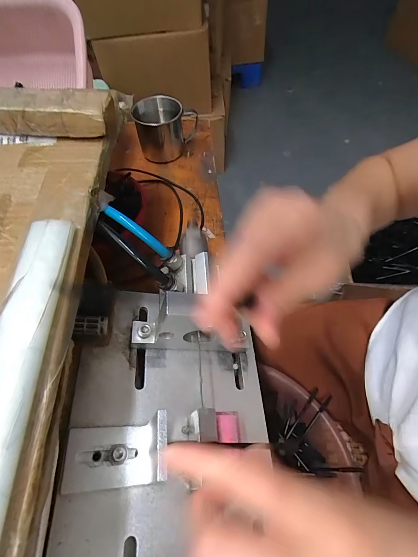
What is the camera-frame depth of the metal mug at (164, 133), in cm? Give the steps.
Opposite edges: (164, 95), (164, 164)
Real size across the line of sight ≈ 10.5 cm
Apparent size = 164 − 95 = 69 px
Focal length ≈ 300 px
Depth = focal length × real size ÷ apparent size = 300 × 10.5 ÷ 69 = 45.7 cm
